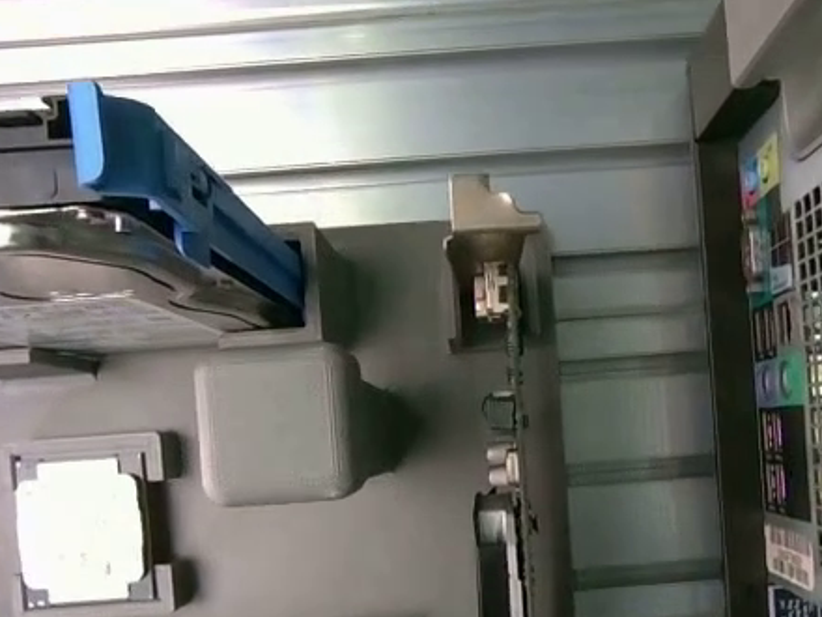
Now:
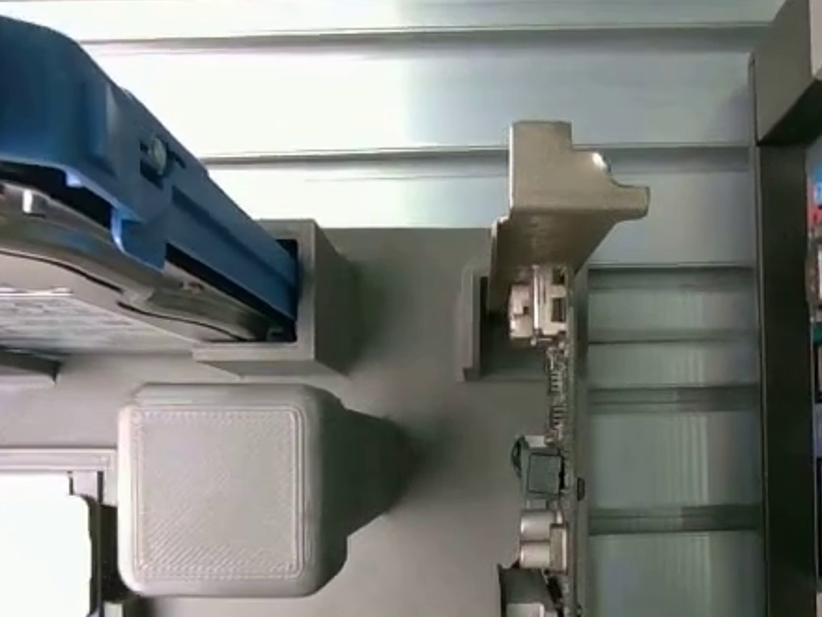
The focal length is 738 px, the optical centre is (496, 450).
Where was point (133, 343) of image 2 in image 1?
[166, 338]
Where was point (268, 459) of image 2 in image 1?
[304, 403]
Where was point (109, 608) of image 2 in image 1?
[160, 569]
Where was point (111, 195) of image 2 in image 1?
[178, 214]
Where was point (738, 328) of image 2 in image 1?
[690, 301]
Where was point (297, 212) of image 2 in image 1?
[301, 219]
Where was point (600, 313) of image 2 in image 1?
[567, 294]
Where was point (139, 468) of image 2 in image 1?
[210, 415]
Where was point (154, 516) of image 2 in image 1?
[223, 449]
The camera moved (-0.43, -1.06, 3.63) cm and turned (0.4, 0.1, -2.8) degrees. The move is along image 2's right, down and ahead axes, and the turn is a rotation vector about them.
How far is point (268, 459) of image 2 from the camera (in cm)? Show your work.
Same point in image 1: (304, 403)
Lens distortion: small
Corrected for the turn = (304, 403) rotated by (-0.4, -0.1, 2.8) degrees = (305, 399)
Shift in y = 399 - 459 = -60 px
Pixels from centre = 399 - 450 = -51 px
Depth = (focal length · move down - pixels from centre · move ahead) / shift = (738 · (-1.06) - (-51) · 3.63) / (-60) = (-782.28 - (-185.13)) / (-60) = -597.15 / (-60) = 10.0 cm
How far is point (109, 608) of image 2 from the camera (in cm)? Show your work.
Same point in image 1: (160, 569)
Lens distortion: small
Corrected for the turn = (160, 569) rotated by (-0.4, -0.1, 2.8) degrees = (153, 558)
Shift in y = 558 - 608 = -50 px
Pixels from centre = 558 - 450 = 108 px
Depth = (focal length · move down - pixels from centre · move ahead) / shift = (738 · (-1.06) - 108 · 3.63) / (-50) = (-782.28 - 392.04) / (-50) = -1174.32 / (-50) = 23.5 cm
